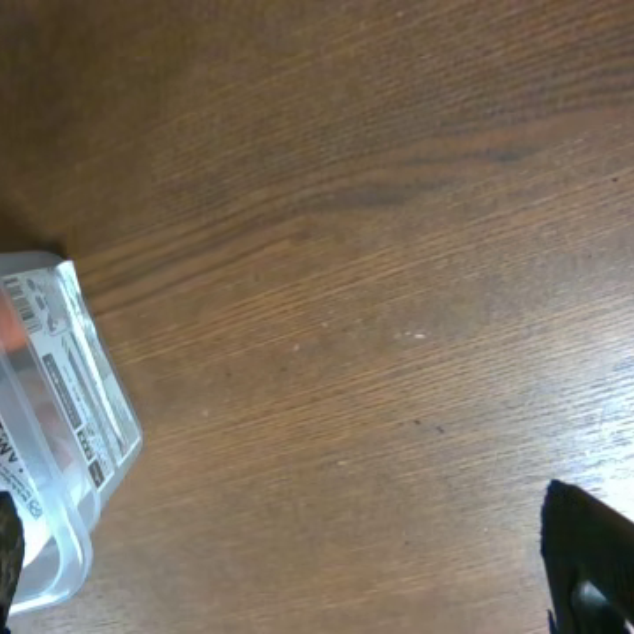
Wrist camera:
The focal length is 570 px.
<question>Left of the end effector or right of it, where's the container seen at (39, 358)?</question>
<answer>left</answer>
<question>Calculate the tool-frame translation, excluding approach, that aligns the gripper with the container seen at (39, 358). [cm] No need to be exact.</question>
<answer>left 8 centimetres / down 3 centimetres</answer>
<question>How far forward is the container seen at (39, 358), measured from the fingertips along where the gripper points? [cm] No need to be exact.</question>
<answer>11 centimetres</answer>
